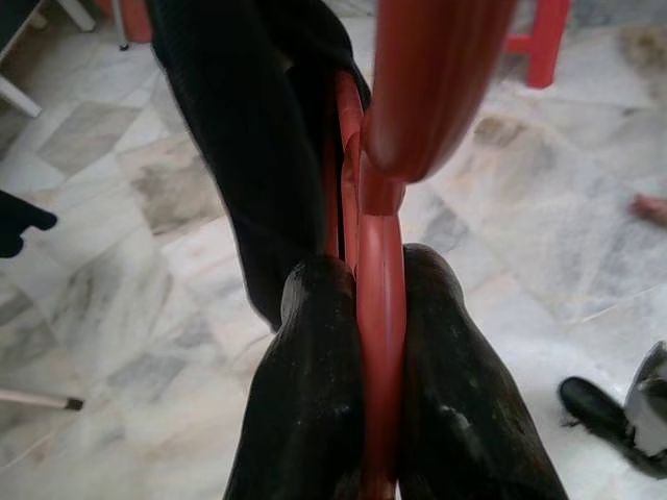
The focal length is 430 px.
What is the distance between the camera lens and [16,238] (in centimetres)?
75.7

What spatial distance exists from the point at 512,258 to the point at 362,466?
2.949 ft

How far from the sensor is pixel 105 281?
1.021 meters

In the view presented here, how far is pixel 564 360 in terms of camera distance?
766 mm

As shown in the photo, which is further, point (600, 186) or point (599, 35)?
point (599, 35)

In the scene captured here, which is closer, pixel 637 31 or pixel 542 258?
pixel 542 258

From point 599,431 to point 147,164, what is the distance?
1.187 metres

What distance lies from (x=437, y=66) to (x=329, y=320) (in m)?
0.041

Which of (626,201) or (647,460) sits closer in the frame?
(647,460)

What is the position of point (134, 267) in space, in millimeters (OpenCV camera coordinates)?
(-496, 41, 1021)

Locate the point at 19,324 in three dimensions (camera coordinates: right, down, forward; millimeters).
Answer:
(-778, 181, 1017)

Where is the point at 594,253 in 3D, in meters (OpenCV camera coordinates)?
(0.518, 0.007, 0.845)

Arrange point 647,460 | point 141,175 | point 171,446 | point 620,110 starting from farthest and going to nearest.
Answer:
point 141,175
point 620,110
point 171,446
point 647,460

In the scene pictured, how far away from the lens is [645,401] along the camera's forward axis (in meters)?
0.459

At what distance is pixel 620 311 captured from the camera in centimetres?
78.3

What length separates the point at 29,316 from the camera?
3.350 ft

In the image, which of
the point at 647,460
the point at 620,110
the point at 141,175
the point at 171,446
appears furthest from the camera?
the point at 141,175

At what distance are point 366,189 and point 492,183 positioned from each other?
968 millimetres

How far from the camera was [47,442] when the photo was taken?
0.891m

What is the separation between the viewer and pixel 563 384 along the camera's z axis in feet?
2.423

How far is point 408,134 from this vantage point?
2.76 inches

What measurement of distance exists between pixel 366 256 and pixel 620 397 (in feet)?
2.769

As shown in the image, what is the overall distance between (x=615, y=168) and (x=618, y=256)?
0.221 m
